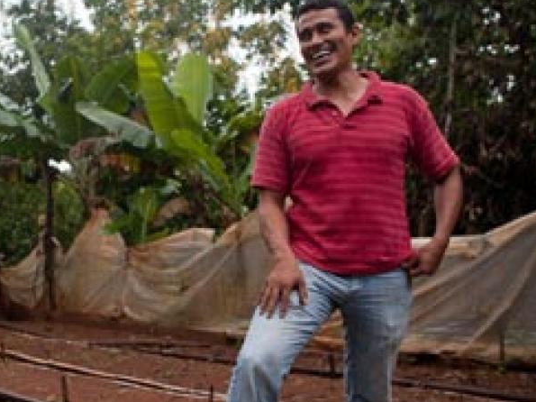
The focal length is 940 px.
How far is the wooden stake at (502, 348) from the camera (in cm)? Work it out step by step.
Endpoints: (501, 323), (502, 367)
Actual size ≈ 37.8 cm
Size in pixels = √((502 - 501)² + (367 - 323)²) = 44 px
Depth = focal length · actual size / size in pixels = 940 · 37.8 / 44 = 807.5 cm
